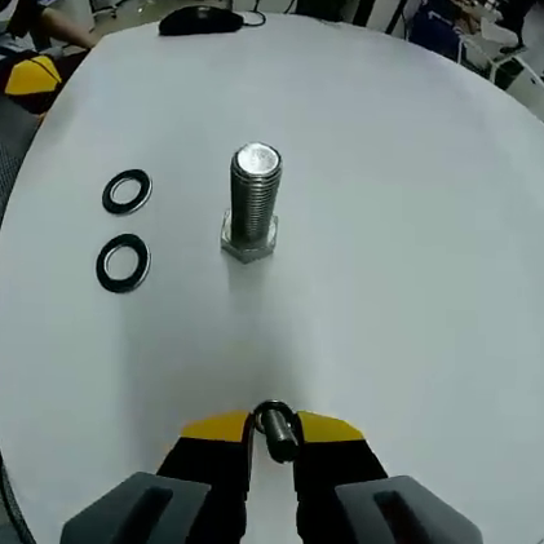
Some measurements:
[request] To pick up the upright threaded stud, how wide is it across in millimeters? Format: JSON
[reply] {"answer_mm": 18}
